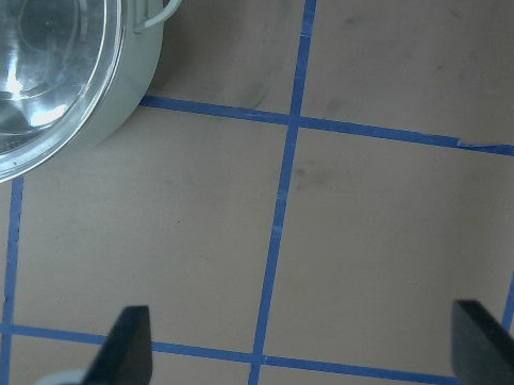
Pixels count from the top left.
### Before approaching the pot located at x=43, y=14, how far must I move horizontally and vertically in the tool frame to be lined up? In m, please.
Left by 0.185 meters / up by 0.130 meters

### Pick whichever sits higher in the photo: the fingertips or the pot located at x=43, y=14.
The pot located at x=43, y=14

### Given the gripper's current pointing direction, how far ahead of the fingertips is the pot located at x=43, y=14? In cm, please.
Roughly 24.5 centimeters

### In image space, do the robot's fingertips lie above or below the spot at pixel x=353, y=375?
Above

